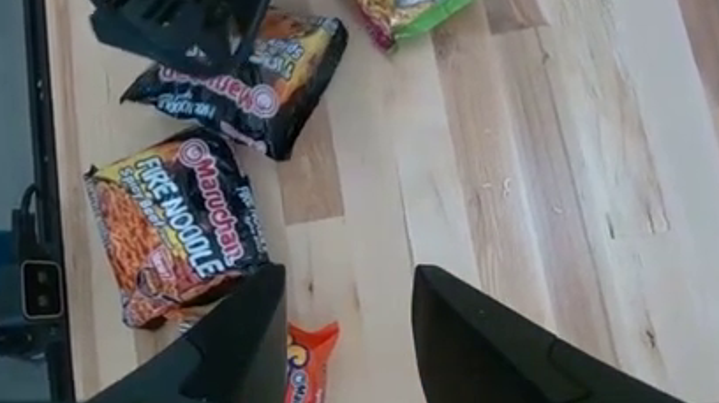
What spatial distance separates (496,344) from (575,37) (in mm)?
414

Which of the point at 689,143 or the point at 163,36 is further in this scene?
the point at 689,143

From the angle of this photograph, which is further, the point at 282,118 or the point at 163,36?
the point at 282,118

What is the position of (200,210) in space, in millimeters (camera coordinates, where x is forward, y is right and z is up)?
(404, -116, -6)

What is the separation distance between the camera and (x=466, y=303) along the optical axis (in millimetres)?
89

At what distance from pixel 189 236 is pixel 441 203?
0.18 meters

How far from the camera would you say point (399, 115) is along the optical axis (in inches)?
17.31

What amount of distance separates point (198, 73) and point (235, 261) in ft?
0.49

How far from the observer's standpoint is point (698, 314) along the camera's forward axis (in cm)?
40.4

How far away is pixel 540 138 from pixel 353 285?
173 mm

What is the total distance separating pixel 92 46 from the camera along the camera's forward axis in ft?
1.52

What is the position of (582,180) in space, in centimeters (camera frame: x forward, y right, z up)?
(42.3, 15.7, 1.5)

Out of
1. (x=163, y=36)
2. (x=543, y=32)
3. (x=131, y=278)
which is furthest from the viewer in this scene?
(x=543, y=32)

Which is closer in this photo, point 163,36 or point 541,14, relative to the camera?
point 163,36

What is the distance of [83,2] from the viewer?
18.54 inches

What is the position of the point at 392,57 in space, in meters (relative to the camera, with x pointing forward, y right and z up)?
(0.447, 0.024, 0.112)

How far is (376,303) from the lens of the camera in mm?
420

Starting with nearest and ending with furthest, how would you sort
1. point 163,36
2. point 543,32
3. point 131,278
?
point 163,36, point 131,278, point 543,32

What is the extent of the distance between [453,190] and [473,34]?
122mm

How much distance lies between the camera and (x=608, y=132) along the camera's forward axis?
1.399ft

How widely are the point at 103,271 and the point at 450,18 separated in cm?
33.8

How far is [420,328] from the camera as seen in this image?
4.01 inches

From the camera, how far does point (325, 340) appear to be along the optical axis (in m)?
0.39
